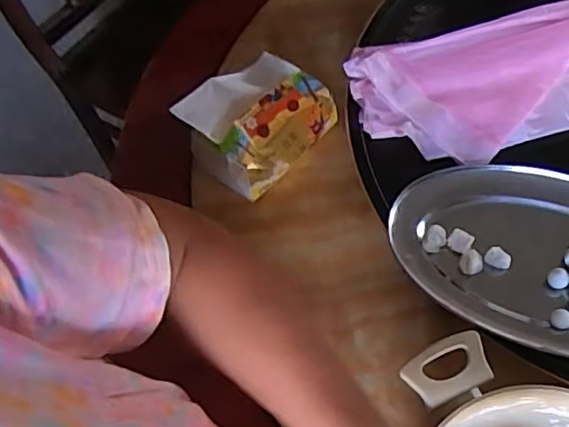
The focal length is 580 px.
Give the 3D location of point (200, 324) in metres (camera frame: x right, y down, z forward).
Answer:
(-0.046, 0.064, 0.343)

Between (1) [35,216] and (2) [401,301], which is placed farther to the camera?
(2) [401,301]

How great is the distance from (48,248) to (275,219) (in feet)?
1.341

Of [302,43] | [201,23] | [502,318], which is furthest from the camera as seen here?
[201,23]

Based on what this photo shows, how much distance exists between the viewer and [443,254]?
1.873ft

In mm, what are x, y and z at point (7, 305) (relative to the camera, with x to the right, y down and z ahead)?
(-109, 39, 258)

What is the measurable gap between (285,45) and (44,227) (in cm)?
60.3

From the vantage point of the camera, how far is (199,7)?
3.149ft

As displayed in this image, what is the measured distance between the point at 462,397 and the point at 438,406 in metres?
0.021

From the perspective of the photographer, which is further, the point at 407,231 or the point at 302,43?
the point at 302,43

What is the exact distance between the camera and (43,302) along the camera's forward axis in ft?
0.883

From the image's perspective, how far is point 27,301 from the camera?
0.264 m

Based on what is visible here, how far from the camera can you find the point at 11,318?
260mm

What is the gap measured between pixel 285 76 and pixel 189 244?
386 millimetres

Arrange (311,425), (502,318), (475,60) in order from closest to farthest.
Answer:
(311,425) → (502,318) → (475,60)

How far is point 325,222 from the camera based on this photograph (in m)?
0.665

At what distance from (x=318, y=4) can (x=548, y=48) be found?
0.344 m

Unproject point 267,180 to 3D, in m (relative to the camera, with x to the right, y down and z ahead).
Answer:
(-0.015, -0.035, 0.677)

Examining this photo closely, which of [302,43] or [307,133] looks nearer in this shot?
[307,133]

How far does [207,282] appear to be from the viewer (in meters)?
0.346

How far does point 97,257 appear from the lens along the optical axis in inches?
11.72

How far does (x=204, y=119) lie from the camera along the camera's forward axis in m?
0.670

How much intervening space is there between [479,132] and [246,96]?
25.8cm
